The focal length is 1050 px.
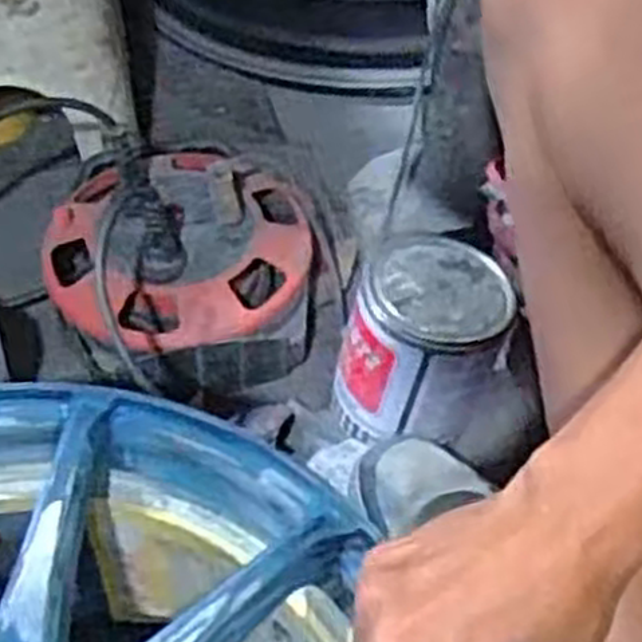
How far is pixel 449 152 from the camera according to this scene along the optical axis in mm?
794

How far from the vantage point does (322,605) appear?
504mm

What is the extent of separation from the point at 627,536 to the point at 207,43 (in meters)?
0.77

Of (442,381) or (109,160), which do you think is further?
(109,160)

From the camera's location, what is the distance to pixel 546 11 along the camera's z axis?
446 millimetres

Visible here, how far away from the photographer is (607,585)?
40.0 cm

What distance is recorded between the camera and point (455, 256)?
73.6 centimetres

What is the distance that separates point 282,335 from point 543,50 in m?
0.35

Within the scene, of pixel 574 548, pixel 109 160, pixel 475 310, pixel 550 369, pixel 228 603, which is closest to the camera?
pixel 574 548

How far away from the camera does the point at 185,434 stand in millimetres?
536

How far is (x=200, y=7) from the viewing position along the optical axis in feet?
3.42

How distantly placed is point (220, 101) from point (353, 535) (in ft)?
2.00

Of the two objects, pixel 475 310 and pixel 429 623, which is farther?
pixel 475 310

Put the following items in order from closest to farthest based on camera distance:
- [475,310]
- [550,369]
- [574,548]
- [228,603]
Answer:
[574,548]
[228,603]
[550,369]
[475,310]

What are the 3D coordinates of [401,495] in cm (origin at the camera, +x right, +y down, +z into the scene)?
(5.1, 11.3, 68.9)

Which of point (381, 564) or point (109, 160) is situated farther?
point (109, 160)

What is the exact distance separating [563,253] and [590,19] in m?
0.11

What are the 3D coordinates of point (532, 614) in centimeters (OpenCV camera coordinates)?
(7.6, 10.6, 39.1)

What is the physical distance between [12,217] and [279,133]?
0.27 m

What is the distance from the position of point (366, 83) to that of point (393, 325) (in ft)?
1.34

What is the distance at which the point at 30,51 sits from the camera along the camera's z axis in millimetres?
782

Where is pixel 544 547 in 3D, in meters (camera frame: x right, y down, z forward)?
(0.082, 0.084, 0.399)

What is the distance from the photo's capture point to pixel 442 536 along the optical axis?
16.62 inches
